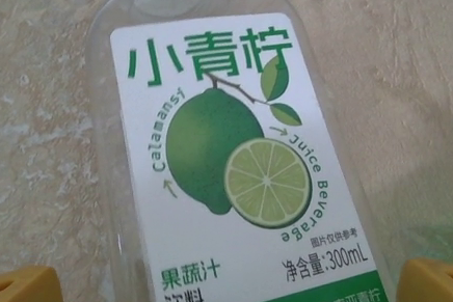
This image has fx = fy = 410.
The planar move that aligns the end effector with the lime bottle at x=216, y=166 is 0 cm left and 2 cm up.
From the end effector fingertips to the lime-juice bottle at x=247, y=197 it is 2 cm.
